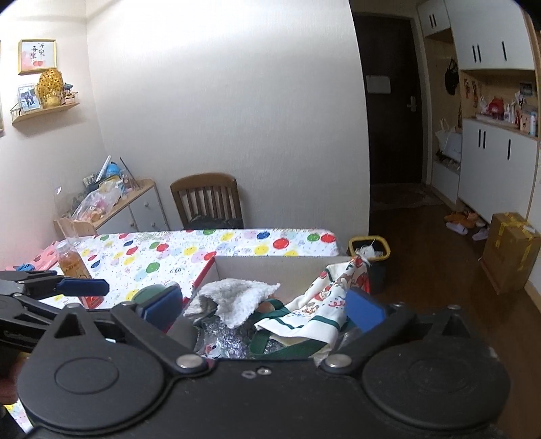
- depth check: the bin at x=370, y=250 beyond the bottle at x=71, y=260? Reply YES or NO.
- YES
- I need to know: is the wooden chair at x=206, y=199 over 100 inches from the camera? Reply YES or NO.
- NO
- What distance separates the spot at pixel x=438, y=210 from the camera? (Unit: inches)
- approx. 80.2 inches
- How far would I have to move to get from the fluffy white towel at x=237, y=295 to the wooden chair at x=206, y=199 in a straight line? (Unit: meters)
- approx. 1.139 meters
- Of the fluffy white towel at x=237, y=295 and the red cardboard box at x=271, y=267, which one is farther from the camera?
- the red cardboard box
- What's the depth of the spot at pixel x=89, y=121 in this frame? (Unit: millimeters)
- approx. 1168 millimeters
